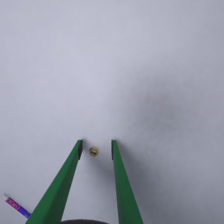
1. Would the gripper have to move left or right to meet the pen @ <15, 205>?
left
2. fingertips—the nut @ <92, 153> distance? [centimeters] Roughly is fine.
2
3. Up or down, and how much, to bring the fingers in line with the pen @ <15, 205> in the wrist camera picture? [centimeters] Roughly is fine. Positive means down.
13
